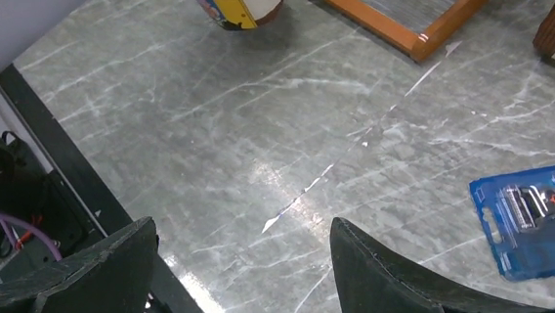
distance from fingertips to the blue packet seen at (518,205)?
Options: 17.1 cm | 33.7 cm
33.7 cm
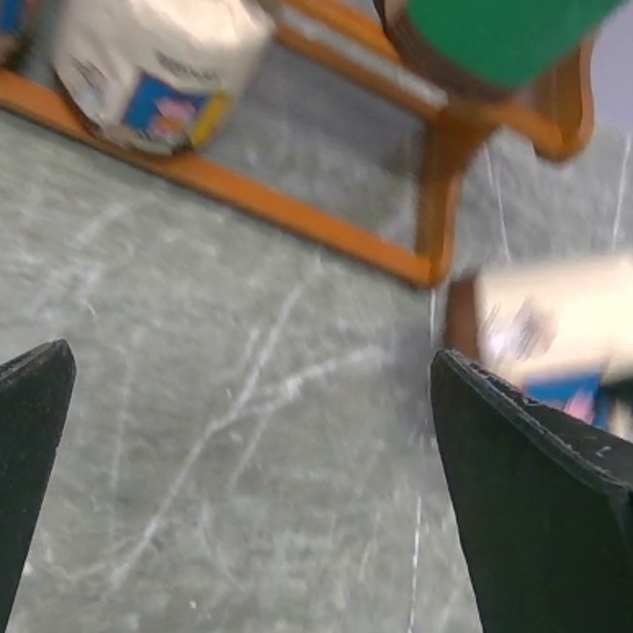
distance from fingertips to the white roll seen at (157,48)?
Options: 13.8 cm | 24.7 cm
24.7 cm
